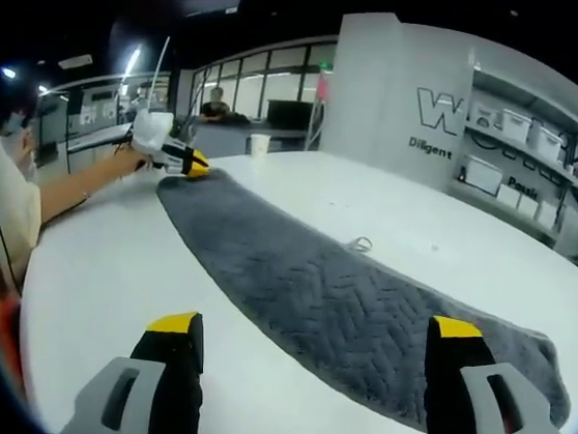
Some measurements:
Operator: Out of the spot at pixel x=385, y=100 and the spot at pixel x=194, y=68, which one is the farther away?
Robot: spot at pixel x=194, y=68
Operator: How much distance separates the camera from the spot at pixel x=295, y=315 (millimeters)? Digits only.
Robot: 187
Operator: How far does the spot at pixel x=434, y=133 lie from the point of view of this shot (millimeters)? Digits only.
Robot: 1958
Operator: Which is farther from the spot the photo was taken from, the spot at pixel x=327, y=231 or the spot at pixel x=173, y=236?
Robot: spot at pixel x=327, y=231
